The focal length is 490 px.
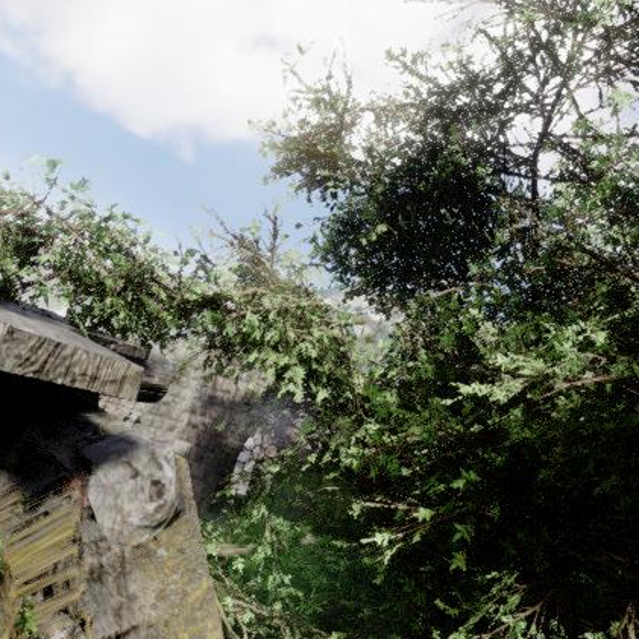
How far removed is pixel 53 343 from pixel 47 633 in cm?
131

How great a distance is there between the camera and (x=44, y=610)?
198cm

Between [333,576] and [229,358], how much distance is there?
2896 mm

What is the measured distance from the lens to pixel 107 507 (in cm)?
222

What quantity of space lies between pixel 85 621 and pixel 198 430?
40.4 ft

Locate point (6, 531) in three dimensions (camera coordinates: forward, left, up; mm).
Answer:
(2271, 1566, -1068)

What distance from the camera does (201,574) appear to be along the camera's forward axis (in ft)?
8.03

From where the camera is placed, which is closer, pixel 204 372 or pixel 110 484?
pixel 110 484

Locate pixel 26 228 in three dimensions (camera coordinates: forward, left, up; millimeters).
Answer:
(2966, 1867, 571)

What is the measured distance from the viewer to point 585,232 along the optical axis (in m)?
4.45

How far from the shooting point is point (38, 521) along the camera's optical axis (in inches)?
86.6

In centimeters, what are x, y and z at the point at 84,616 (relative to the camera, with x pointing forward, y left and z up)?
(191, 98, -125)

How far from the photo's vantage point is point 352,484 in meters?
4.95

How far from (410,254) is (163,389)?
327cm

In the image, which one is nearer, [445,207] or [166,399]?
[445,207]

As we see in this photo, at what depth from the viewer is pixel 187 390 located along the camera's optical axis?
2059 centimetres

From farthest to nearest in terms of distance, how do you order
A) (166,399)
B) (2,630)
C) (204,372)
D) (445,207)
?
1. (166,399)
2. (204,372)
3. (445,207)
4. (2,630)

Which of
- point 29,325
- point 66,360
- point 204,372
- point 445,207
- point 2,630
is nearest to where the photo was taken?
point 66,360

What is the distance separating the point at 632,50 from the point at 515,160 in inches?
48.3

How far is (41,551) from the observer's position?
212 centimetres

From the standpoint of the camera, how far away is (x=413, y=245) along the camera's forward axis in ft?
17.0

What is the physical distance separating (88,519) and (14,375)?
36.9 inches

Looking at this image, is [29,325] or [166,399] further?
[166,399]
